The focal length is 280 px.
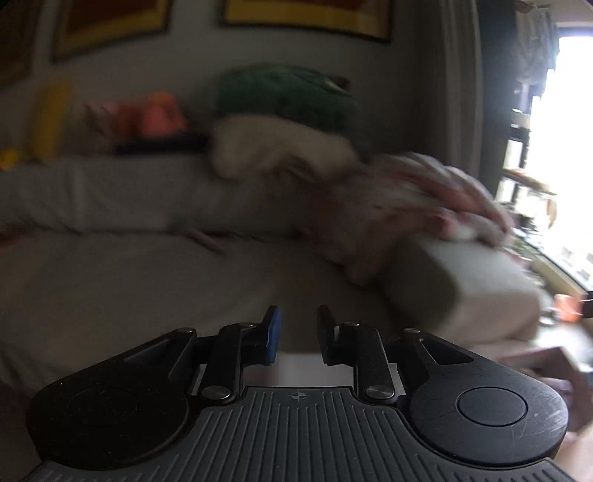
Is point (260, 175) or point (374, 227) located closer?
point (374, 227)

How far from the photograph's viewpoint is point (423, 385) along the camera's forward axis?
0.198ft

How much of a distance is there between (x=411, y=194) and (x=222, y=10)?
3.289ft

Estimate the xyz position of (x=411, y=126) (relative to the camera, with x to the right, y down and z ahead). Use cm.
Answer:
(45.5, -47.1, 97.8)

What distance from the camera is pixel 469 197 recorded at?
54.3cm

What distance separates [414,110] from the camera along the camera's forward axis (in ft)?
3.111

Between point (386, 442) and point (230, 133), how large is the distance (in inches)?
33.26

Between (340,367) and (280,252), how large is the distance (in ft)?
1.532

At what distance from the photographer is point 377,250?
64.0cm

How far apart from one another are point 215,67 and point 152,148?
1.341ft

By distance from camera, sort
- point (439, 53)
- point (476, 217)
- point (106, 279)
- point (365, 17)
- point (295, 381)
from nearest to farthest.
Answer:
point (295, 381)
point (476, 217)
point (106, 279)
point (439, 53)
point (365, 17)

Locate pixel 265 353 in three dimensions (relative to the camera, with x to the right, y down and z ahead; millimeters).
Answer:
(-12, 38, 93)

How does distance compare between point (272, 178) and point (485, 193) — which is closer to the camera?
point (485, 193)

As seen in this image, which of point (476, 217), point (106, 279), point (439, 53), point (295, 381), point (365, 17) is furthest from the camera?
point (365, 17)

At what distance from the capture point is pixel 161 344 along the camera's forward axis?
81 mm

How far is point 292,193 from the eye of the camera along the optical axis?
888 millimetres

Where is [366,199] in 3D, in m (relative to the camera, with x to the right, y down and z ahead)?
(0.167, -0.109, 0.655)

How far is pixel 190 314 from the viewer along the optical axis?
54.1 cm

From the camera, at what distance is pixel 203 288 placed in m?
0.624

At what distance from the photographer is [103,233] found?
31.40 inches

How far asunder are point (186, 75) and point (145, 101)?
0.630ft

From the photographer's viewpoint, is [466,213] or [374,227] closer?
[466,213]

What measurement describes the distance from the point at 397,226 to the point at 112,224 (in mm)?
951
